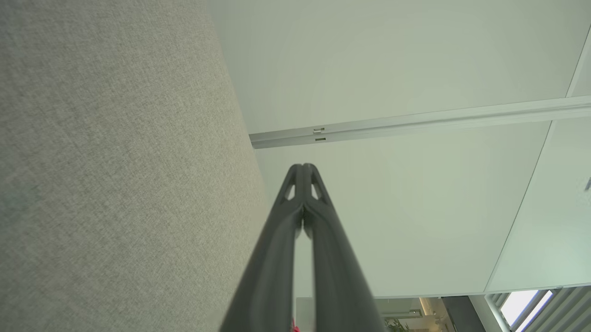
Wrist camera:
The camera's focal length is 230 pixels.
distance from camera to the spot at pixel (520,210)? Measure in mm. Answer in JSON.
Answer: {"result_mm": 858}
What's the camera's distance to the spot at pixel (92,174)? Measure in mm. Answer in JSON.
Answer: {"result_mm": 137}
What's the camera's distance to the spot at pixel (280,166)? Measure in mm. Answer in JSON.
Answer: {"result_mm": 824}
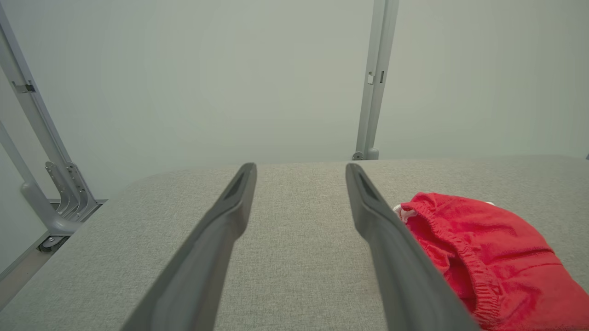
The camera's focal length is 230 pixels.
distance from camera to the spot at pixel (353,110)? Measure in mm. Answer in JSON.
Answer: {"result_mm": 705}
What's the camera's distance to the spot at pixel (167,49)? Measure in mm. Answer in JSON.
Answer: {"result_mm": 592}
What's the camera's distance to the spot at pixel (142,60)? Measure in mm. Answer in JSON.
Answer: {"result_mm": 600}
